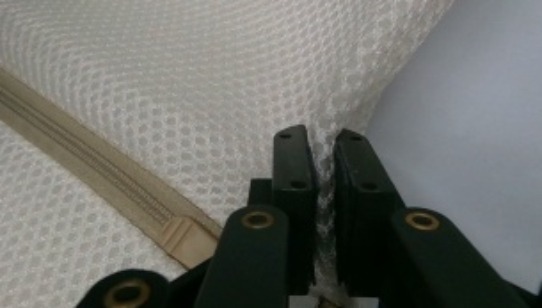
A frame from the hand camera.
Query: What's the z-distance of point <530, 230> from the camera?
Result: About 10.1 cm.
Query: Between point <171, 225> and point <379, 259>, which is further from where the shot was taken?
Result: Point <171, 225>.
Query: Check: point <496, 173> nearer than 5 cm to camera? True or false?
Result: False.
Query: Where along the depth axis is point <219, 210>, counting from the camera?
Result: About 9.7 cm.
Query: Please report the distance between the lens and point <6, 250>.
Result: About 10.1 cm.
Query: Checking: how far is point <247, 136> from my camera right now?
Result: About 10.6 cm.
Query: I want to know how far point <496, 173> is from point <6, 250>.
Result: About 13.4 cm.
